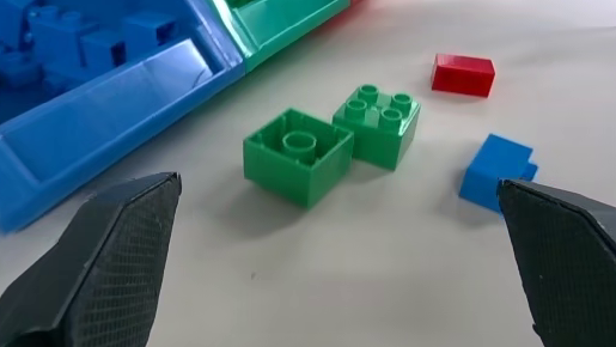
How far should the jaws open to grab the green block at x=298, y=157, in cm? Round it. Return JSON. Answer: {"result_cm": 4}
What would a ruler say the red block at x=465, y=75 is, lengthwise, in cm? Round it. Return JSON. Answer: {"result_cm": 3}
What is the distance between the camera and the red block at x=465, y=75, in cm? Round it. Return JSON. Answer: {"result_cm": 26}
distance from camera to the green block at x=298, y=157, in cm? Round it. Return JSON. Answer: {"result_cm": 18}
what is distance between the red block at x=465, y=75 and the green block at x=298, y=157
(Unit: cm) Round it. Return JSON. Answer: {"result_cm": 13}
